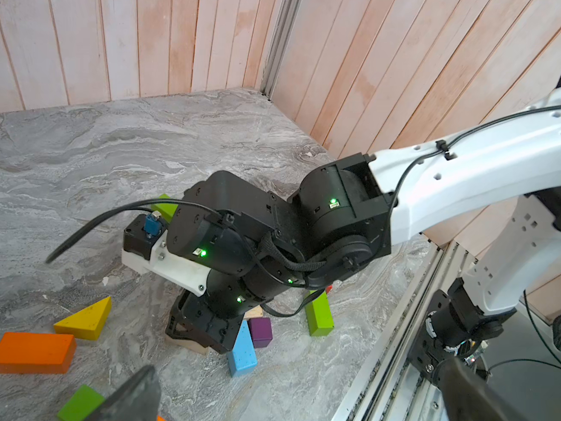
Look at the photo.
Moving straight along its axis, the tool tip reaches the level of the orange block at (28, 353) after 13 centimeters.
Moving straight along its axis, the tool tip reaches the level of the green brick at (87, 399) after 11 centimeters.
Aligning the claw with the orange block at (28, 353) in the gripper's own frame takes 27 centimeters to the left and 16 centimeters down.
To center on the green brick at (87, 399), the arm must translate left.
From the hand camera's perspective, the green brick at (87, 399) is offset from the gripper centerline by 19 centimeters down.
